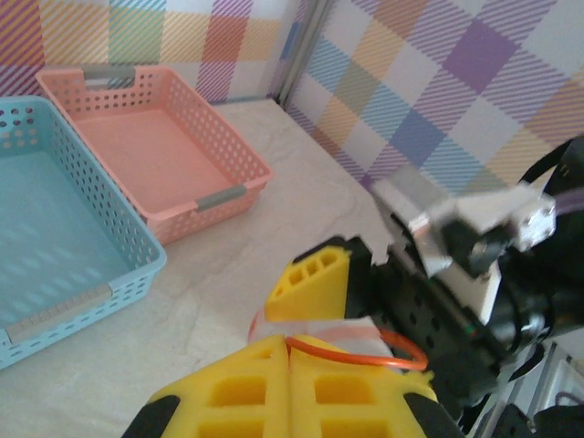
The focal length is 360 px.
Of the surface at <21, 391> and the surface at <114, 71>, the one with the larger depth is the surface at <114, 71>.
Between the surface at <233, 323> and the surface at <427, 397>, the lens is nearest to the surface at <427, 397>.
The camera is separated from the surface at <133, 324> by 39.3 cm.
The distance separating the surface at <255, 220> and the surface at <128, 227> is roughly 21.2 cm.
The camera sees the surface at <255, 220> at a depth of 56.8 cm.
